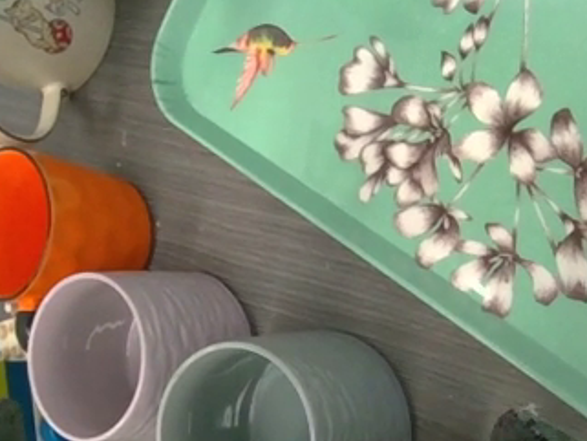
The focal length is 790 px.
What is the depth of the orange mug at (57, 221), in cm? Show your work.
True size ≈ 9.0 cm
Endpoints: (30, 311), (76, 163)
Size in the image = √((76 - 30)² + (311 - 163)²) = 155 px
Depth = focal length · true size / size in the image = 790 · 9.0 / 155 = 45.9 cm
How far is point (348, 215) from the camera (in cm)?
41.6
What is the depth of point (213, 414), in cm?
40.4
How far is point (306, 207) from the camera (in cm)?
41.7
